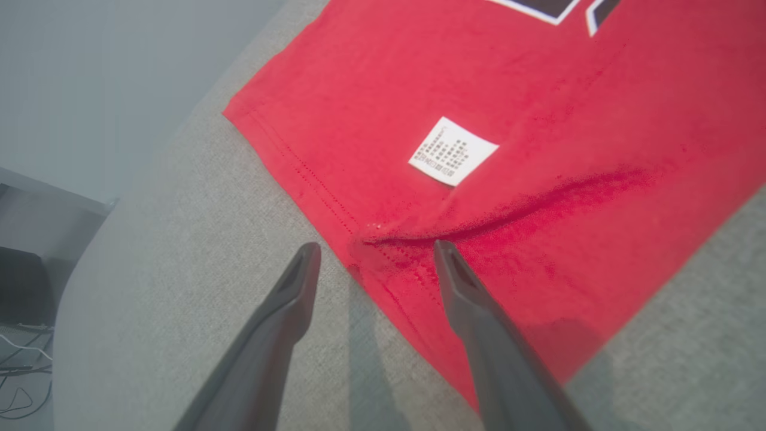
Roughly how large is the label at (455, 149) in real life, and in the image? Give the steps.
True size ≈ 2.5 cm
Edge pixels: (437, 180), (467, 131)
Apparent size = sqrt((467 - 437)^2 + (180 - 131)^2) = 57 px
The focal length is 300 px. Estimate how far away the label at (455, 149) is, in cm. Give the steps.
Depth = focal length * true size / apparent size = 300 * 2.5 / 57 = 13.2 cm
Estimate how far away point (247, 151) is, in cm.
20.1
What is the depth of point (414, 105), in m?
0.146
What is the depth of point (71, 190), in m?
0.493
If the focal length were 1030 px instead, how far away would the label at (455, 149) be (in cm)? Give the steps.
Depth = focal length * true size / apparent size = 1030 * 2.5 / 57 = 45.2 cm
